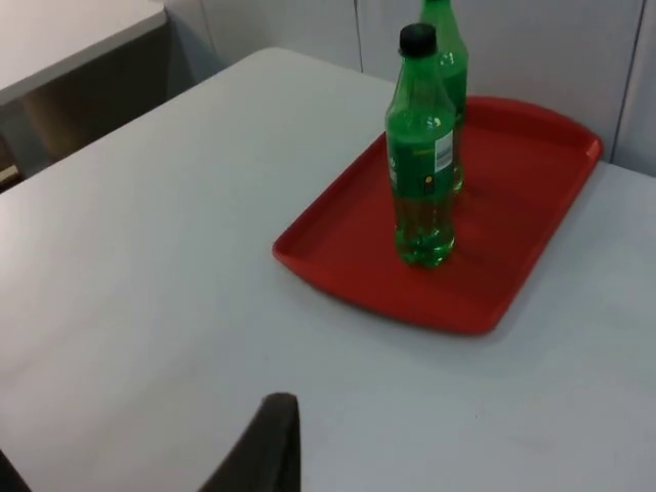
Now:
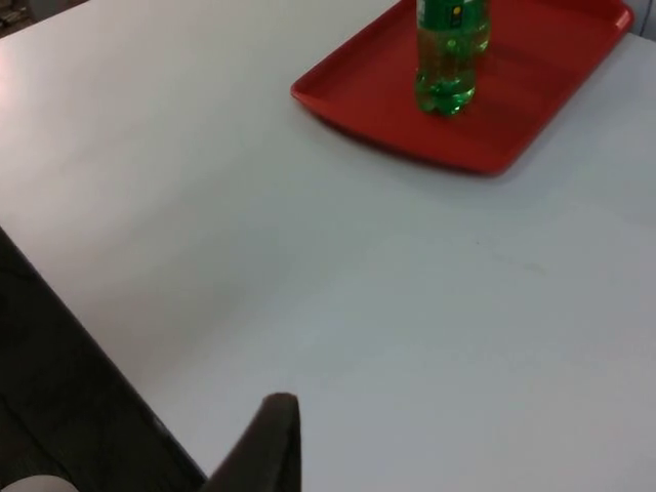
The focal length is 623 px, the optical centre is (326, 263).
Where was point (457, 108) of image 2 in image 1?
[440, 259]
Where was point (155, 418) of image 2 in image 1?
out of view
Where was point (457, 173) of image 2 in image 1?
[448, 333]
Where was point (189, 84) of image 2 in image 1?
[171, 248]
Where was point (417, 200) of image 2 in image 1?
[411, 368]
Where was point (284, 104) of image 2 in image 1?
[267, 263]
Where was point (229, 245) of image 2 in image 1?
[221, 437]
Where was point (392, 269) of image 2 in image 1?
[392, 454]
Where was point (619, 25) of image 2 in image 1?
[590, 154]
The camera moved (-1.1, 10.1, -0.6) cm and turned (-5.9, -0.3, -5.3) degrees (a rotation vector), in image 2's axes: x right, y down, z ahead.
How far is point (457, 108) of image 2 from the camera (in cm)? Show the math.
In image 1: (440, 259)
Lens distortion: small
Corrected for the turn = (440, 259) rotated by (5.9, 0.3, 5.3) degrees = (447, 205)
Disparity in y = 205 - 108 = 97 px
Pixels from centre = 205 - 263 = -58 px
Depth = (focal length * move down - pixels from centre * move ahead) / disparity = (623 * 10.1 - (-58) * (-0.6)) / 97 = (6292.3 - 34.8) / 97 = 6257.5 / 97 = 64.5 cm
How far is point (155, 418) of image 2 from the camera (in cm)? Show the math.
In image 1: out of view, so can't triangulate
Depth ~ 44.9 cm
